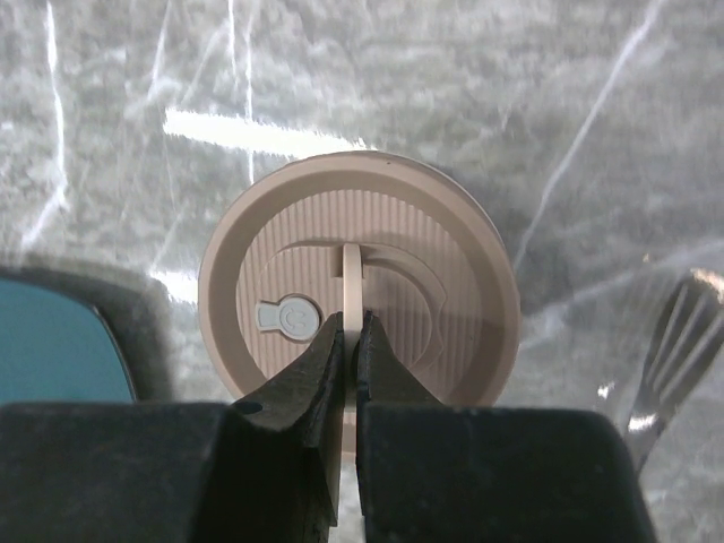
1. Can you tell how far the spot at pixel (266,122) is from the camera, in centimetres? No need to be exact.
21 cm.
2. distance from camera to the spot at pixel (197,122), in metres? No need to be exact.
0.22 m.
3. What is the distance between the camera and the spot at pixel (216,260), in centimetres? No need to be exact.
16 cm.
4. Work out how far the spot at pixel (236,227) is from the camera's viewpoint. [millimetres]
158 mm.
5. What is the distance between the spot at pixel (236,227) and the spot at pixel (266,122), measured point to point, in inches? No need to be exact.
3 in.
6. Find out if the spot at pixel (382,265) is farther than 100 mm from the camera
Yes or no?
Yes.
